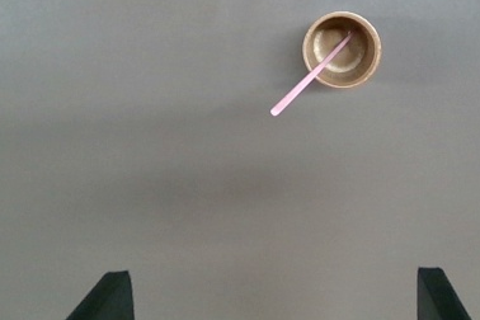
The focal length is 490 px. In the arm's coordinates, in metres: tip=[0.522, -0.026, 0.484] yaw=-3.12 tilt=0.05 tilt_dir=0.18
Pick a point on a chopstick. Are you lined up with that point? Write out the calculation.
Chopstick: at (307, 83)
Where the gripper would land: (315, 99)
Error right in the image ~ -0.007 m
Error up in the image ~ 0.025 m
Image right, in the arm's axes = (cos(yaw), sin(yaw)) = (cos(-3.12), sin(-3.12)) = (-1.000, -0.022)
Image up, in the arm's axes = (-sin(yaw), cos(yaw)) = (0.022, -1.000)
Move = error right * image right + error up * image up = -0.007 * (-1.000, -0.022) + 0.025 * (0.022, -1.000) = (0.008, -0.025) m
Target = tip + move = (0.522, -0.026) + (0.008, -0.025) = (0.530, -0.051) m
Distance to move = sqrt(0.008**2 + (-0.025)**2) = 0.026 m
Lined up (within 0.02 m)? 0.026 >= 0.02, so no
